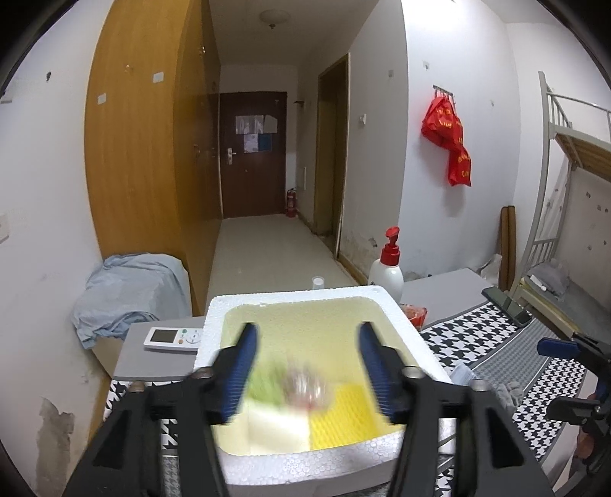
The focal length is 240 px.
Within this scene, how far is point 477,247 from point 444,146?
107.3cm

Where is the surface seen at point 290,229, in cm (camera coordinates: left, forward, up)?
(23.0, 314.2, 49.2)

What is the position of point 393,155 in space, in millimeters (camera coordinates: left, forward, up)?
(-538, 1285, 695)

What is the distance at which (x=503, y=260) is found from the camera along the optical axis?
1719 mm

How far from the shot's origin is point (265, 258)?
2.360m

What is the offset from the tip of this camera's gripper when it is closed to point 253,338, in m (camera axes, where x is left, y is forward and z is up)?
(0.025, -0.025, 0.001)

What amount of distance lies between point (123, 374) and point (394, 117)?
1.655 metres

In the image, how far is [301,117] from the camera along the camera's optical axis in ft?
9.529

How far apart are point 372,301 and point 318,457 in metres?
0.155

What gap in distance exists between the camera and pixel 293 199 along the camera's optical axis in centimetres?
360.0

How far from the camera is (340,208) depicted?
2166 millimetres

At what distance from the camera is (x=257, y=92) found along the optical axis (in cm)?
281.2

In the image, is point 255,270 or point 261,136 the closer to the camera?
point 255,270

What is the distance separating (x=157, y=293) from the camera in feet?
2.937

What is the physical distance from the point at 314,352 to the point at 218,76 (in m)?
3.733

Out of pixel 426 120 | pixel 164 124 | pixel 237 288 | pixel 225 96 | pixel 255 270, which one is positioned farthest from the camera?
pixel 225 96

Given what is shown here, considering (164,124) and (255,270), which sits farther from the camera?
(255,270)

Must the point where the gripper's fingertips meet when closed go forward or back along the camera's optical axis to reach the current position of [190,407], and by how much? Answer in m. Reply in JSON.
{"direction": "back", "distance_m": 0.075}

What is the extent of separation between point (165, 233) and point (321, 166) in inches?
78.98

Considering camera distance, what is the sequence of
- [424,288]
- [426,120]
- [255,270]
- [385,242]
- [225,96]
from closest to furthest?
[424,288] < [426,120] < [385,242] < [255,270] < [225,96]

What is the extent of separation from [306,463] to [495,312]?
574 mm

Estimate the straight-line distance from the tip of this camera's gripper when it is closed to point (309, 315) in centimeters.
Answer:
10.0

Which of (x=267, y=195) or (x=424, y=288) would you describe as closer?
(x=424, y=288)

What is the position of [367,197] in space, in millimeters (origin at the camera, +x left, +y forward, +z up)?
(-452, 1679, 513)

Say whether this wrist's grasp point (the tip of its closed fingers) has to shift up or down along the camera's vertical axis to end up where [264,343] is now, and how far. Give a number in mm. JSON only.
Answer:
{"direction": "down", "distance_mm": 47}

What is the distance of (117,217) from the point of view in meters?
0.974

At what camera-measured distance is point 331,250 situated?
255.6 centimetres
